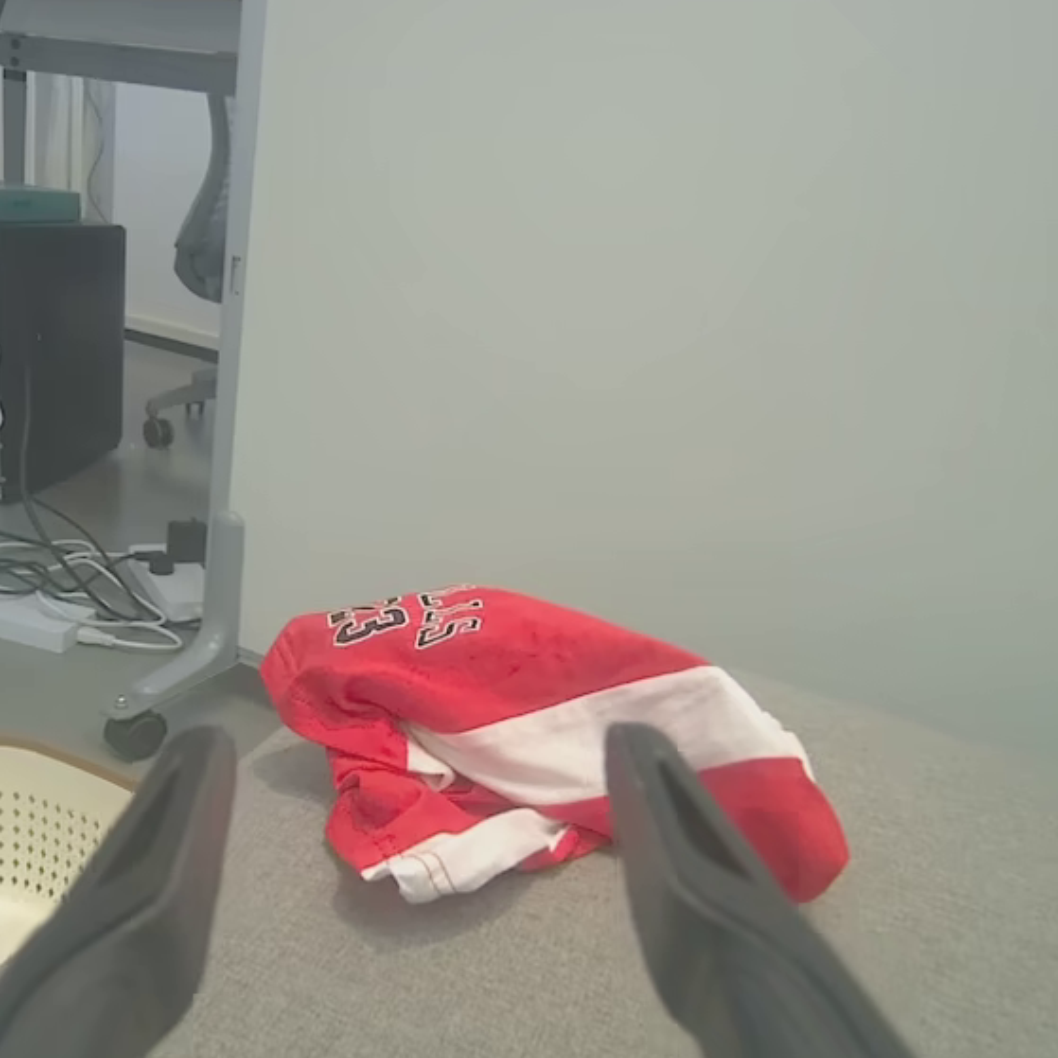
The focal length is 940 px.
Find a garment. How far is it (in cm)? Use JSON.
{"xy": [464, 686], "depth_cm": 35.2}
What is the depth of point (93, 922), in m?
0.08
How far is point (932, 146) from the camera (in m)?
0.67
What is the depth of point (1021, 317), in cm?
68.1
